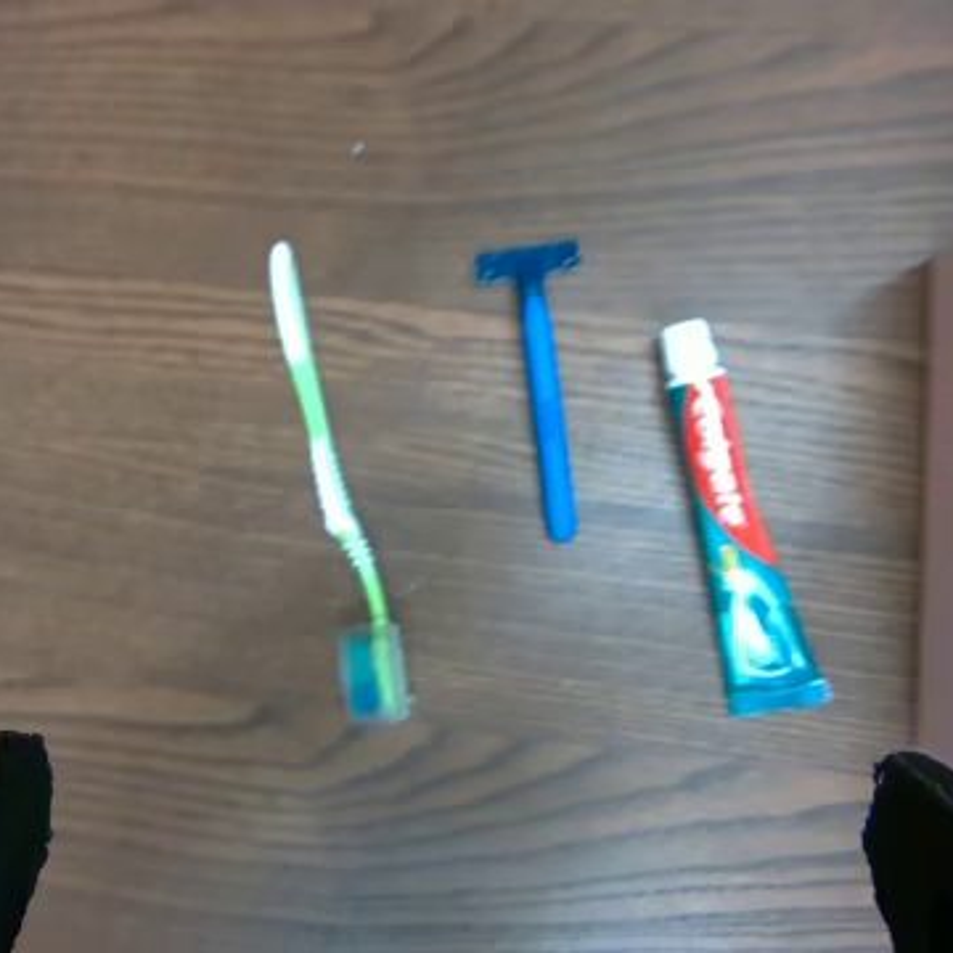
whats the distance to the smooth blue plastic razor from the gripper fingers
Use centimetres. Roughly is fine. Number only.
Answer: 26
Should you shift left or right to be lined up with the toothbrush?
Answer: left
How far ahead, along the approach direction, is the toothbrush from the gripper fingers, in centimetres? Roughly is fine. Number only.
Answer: 19
